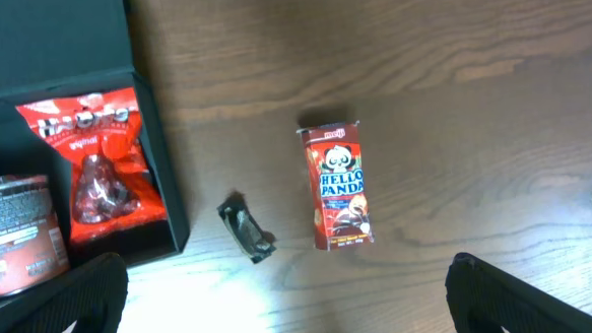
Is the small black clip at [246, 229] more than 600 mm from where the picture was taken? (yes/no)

No

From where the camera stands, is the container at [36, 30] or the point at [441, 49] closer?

The container at [36, 30]

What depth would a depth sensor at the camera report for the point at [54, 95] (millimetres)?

Approximately 303 mm

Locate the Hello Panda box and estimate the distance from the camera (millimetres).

[336, 187], 381 mm

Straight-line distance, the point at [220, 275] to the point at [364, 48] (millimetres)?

Approximately 342 mm

